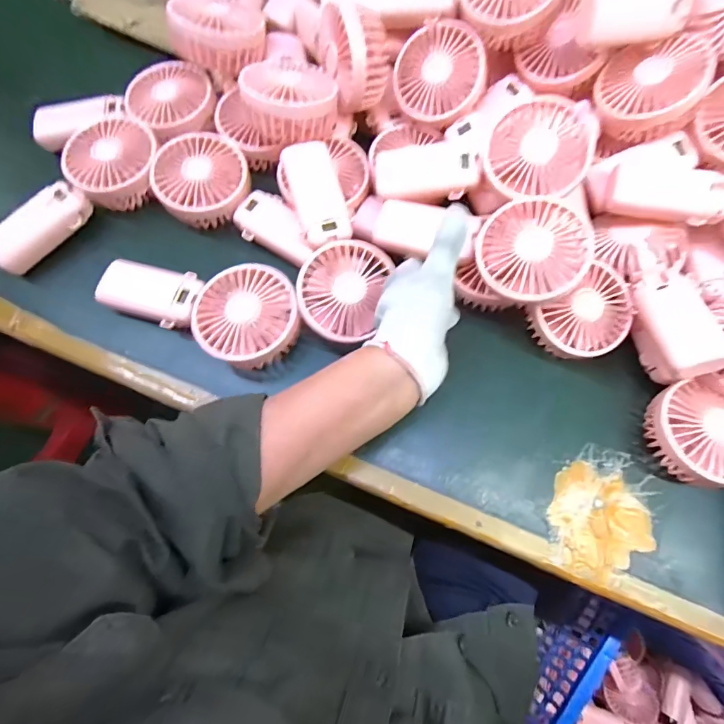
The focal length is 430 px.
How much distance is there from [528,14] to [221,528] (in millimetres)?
462

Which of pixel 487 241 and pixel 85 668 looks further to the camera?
pixel 487 241

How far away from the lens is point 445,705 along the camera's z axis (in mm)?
350

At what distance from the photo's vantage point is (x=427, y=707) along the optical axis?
0.351m

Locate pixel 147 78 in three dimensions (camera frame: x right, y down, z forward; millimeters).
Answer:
(-225, -301, 461)

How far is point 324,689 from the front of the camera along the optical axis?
0.268 meters

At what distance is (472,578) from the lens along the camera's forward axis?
1.573 ft

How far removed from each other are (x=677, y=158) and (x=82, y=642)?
53.0 cm

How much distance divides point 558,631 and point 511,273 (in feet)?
2.395

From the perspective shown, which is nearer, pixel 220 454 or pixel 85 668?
pixel 85 668

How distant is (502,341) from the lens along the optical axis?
0.406 metres

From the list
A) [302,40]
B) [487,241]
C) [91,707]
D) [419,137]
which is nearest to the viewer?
[91,707]

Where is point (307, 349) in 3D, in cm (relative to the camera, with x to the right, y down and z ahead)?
(-5.1, -1.3, 42.6)

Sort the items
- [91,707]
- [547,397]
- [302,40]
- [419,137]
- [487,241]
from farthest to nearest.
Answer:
[302,40]
[419,137]
[547,397]
[487,241]
[91,707]

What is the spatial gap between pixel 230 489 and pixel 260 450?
29 millimetres

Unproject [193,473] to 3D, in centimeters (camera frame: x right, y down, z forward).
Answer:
(-10.2, 6.8, 27.8)

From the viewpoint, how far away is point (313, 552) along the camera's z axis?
412mm

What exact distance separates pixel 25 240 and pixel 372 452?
363 mm

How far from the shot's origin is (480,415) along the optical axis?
388 millimetres

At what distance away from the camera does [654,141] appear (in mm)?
363

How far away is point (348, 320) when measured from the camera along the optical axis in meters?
0.365

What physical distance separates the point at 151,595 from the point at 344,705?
0.138 metres

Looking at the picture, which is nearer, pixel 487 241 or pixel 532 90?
pixel 487 241
